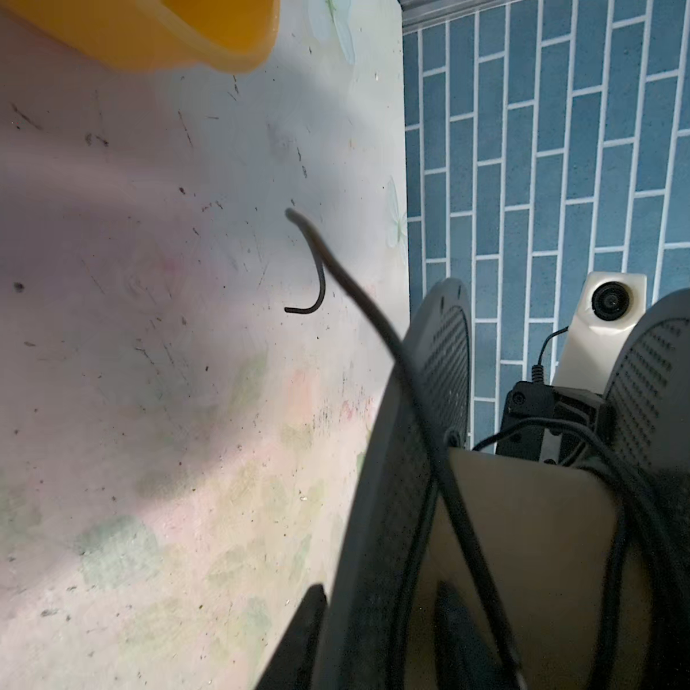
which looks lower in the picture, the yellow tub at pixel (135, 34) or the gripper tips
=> In the picture, the gripper tips appear lower than the yellow tub at pixel (135, 34).
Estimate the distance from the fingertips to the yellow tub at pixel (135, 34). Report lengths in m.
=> The gap is 0.189 metres.
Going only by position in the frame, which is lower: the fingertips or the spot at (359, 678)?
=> The spot at (359, 678) is lower in the frame.
